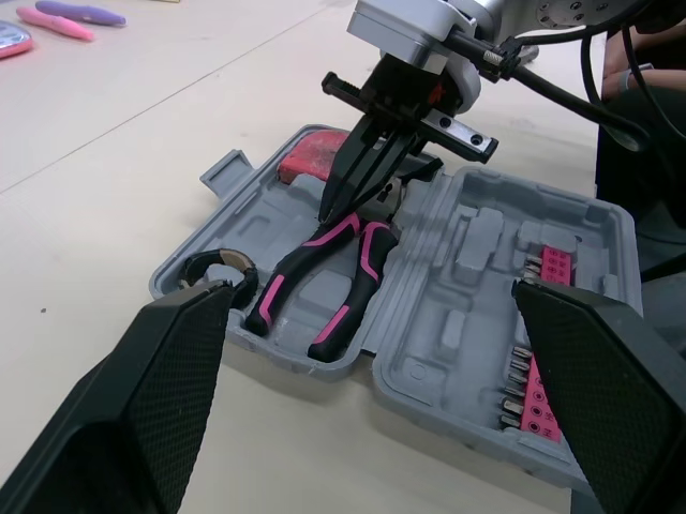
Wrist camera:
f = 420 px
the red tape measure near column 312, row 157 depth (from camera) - 12.1 inches.
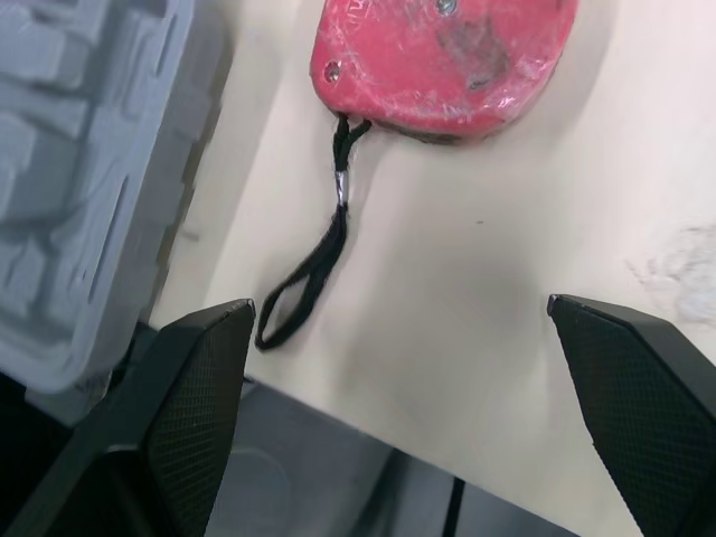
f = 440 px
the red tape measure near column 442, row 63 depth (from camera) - 3.9 inches.
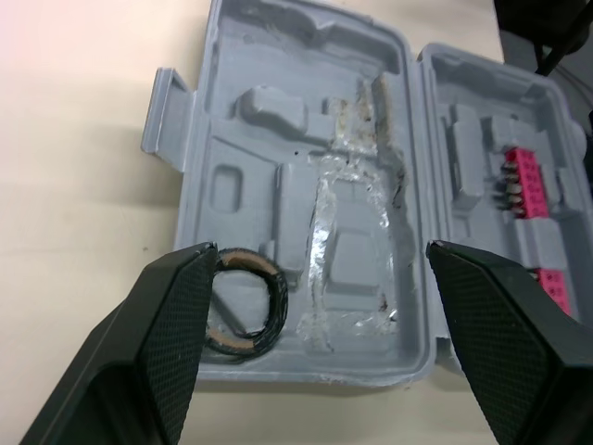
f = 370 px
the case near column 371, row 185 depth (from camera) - 7.8 inches.
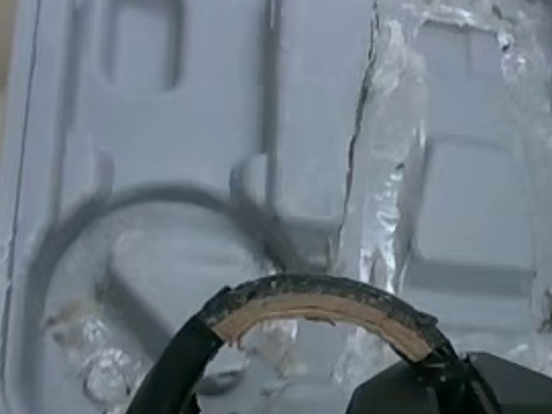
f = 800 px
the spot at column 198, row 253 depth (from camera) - 5.6 inches.
